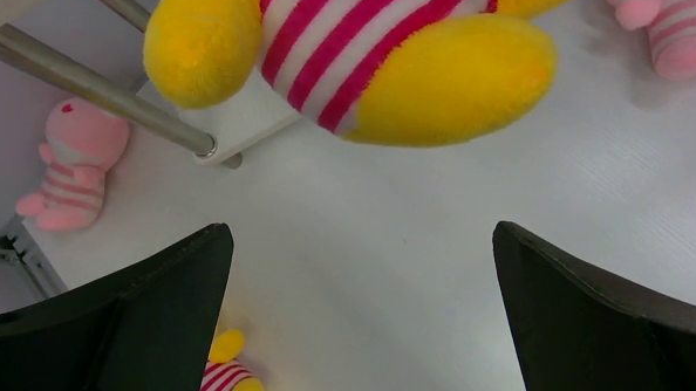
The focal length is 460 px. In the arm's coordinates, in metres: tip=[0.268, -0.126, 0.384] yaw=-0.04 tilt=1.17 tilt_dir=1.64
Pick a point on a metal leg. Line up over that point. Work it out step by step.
Metal leg: pixel (14, 47)
Going straight down, the gripper lands at: (453, 287)
Error right in the picture ≈ -0.249 m
Error up in the picture ≈ 0.139 m
Picture right, in the arm's axes = (cos(yaw), sin(yaw)) = (cos(-0.04), sin(-0.04)) = (0.999, -0.040)
Picture up, in the arm's axes = (-sin(yaw), cos(yaw)) = (0.040, 0.999)
Move = error right × picture right + error up × picture up = -0.249 × (0.999, -0.040) + 0.139 × (0.040, 0.999) = (-0.243, 0.149) m
New position = tip + move = (0.268, -0.126) + (-0.243, 0.149) = (0.025, 0.023) m
Length of the move = √((-0.243)² + 0.149²) = 0.285 m
Lined up before the move (within 0.02 m)? 0.285 ≥ 0.02, so no
